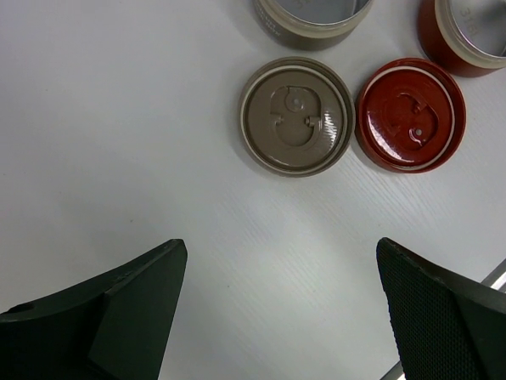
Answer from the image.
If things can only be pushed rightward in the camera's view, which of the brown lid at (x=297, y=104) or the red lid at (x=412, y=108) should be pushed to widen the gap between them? the red lid
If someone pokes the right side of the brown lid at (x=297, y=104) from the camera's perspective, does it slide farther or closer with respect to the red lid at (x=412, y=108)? farther
